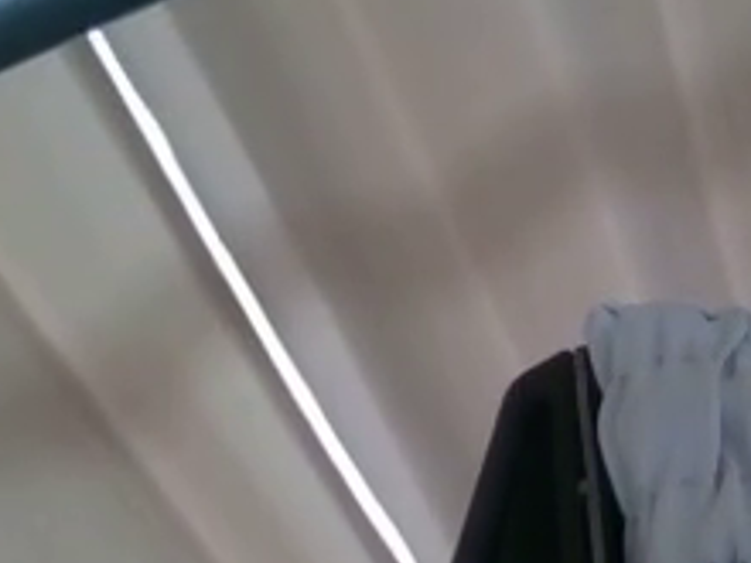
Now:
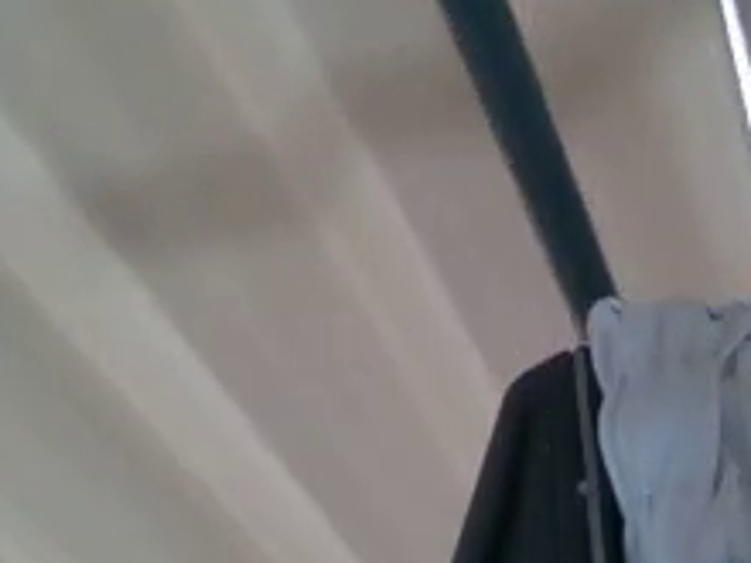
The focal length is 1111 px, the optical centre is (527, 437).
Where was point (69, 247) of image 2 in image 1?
out of view
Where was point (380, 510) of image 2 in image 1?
out of view
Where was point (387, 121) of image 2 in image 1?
out of view
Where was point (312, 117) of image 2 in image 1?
out of view
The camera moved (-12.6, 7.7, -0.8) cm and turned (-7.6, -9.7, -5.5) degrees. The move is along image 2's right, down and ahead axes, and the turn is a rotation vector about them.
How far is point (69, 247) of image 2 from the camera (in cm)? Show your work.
In image 1: out of view, so can't triangulate
Estimated depth ≈ 60.3 cm
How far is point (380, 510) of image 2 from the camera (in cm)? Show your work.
In image 1: out of view, so can't triangulate
Estimated depth ≈ 77.5 cm
